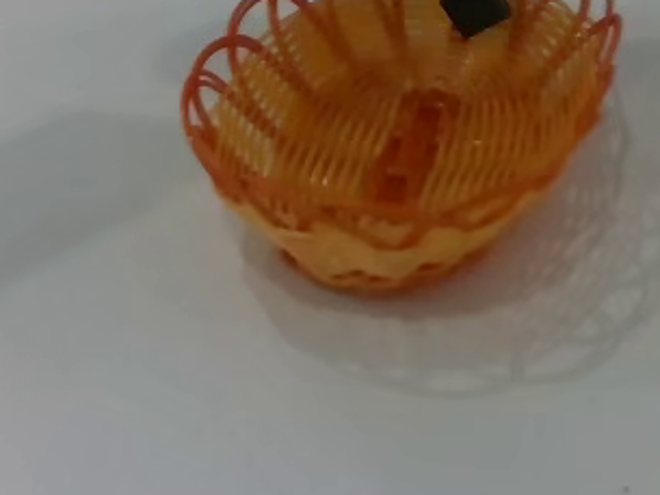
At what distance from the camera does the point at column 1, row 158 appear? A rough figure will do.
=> 44 cm.
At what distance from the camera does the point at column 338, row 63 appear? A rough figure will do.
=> 45 cm.
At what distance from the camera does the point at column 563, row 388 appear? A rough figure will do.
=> 35 cm.
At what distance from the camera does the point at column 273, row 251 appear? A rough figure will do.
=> 40 cm.
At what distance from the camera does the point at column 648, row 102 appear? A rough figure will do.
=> 46 cm.
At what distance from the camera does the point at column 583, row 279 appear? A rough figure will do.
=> 38 cm.
